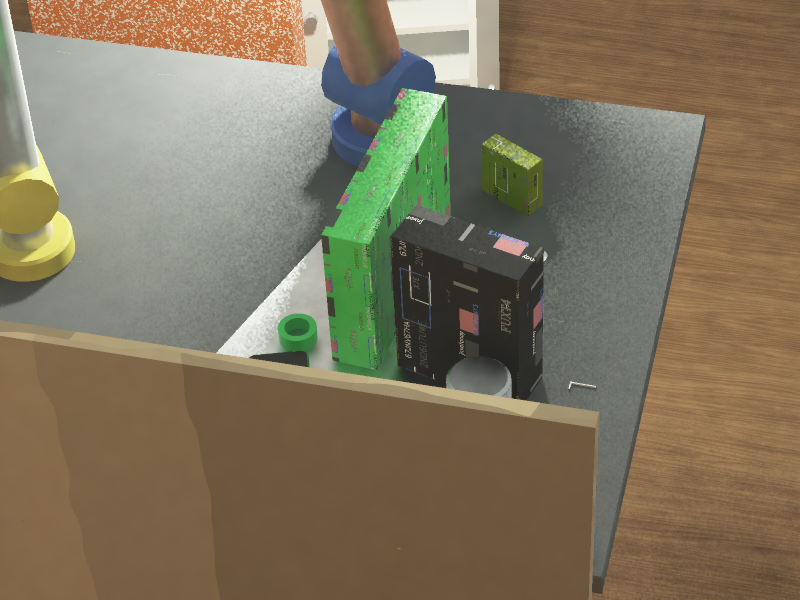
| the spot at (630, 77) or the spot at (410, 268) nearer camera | The spot at (410, 268). |
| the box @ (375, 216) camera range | 7.8 feet. |
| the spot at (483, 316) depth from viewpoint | 7.7 feet. |
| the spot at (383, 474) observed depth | 6.4 feet. |
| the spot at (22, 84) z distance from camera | 8.1 feet. |
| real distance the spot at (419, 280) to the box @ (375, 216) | 0.3 feet. |
